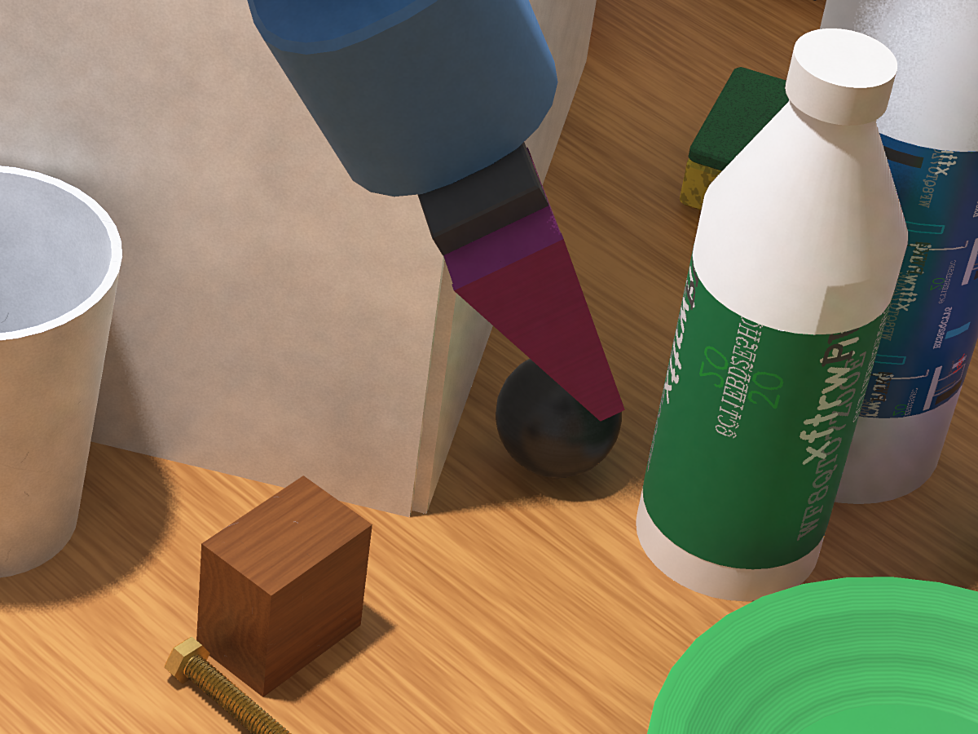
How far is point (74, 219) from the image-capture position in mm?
754

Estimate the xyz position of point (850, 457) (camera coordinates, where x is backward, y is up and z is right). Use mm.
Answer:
(-833, -31, 122)

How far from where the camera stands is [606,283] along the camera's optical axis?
3.032 feet

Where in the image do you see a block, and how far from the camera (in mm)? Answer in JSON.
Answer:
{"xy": [282, 585], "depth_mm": 726}

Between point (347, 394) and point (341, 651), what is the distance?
0.271 feet

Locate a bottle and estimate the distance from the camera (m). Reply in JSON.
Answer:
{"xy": [777, 333], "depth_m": 0.731}

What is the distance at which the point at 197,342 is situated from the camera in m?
0.789

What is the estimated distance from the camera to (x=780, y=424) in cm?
75.4

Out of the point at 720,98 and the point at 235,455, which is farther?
the point at 720,98

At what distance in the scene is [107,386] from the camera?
31.89 inches

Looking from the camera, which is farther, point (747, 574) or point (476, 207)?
point (747, 574)

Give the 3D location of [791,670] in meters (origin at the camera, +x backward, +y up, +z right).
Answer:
(-0.769, -0.095, 0.095)

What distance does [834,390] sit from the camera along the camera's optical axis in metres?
0.750

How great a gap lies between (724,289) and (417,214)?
0.094 meters

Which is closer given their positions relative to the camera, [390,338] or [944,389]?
[390,338]

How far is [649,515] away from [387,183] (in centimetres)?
37.6

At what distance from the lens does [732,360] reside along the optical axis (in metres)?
0.745

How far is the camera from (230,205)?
751 mm

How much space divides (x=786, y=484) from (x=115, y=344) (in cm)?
22.1
